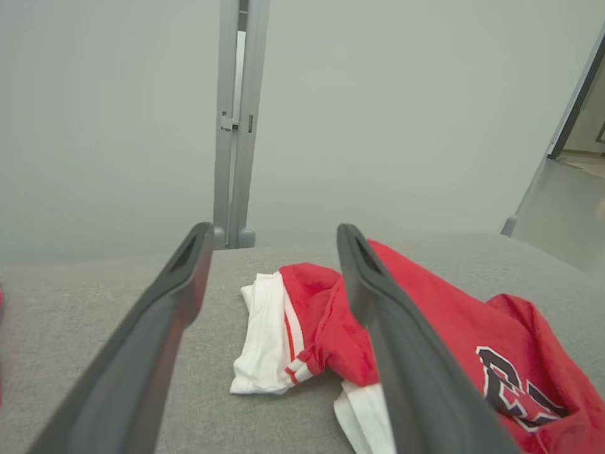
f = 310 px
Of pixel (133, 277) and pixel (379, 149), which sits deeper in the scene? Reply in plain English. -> The farther one is pixel (379, 149).
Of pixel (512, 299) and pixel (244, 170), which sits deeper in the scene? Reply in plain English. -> The farther one is pixel (244, 170).
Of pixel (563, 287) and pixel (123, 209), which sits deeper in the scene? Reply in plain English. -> The farther one is pixel (123, 209).
